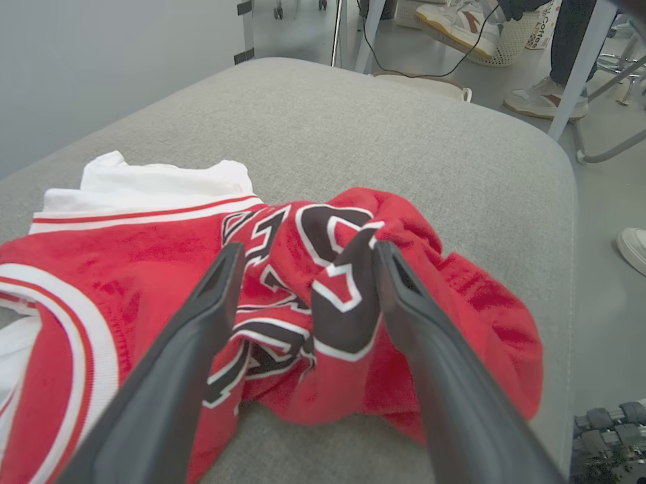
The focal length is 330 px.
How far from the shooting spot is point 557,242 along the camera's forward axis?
314 millimetres

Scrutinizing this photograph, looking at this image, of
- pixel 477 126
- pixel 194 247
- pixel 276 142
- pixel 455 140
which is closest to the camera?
pixel 194 247

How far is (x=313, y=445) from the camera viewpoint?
164 millimetres

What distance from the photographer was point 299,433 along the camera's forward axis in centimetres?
16.6

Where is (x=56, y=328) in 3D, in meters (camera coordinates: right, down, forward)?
(-0.136, 0.045, 0.156)

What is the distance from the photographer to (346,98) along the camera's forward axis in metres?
0.470

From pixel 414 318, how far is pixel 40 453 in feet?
0.531

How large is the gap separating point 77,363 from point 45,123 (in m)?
0.483

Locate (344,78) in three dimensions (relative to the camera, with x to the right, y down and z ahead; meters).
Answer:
(0.034, -0.270, 0.537)

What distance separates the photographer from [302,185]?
301 millimetres

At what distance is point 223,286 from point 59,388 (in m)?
0.124

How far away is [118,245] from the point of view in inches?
8.36

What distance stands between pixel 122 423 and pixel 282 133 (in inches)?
13.82

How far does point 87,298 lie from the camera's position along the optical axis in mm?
179

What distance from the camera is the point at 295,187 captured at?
0.974 feet

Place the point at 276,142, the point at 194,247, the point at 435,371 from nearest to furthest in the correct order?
the point at 435,371 → the point at 194,247 → the point at 276,142

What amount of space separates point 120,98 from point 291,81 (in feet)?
0.964

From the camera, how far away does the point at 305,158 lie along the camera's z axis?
334 millimetres

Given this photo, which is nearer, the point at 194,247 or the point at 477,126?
the point at 194,247

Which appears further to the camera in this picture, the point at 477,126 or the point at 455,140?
the point at 477,126

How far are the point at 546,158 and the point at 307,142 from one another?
0.971 ft

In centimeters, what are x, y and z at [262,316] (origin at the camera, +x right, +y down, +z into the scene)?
(-2.9, 3.5, 15.3)
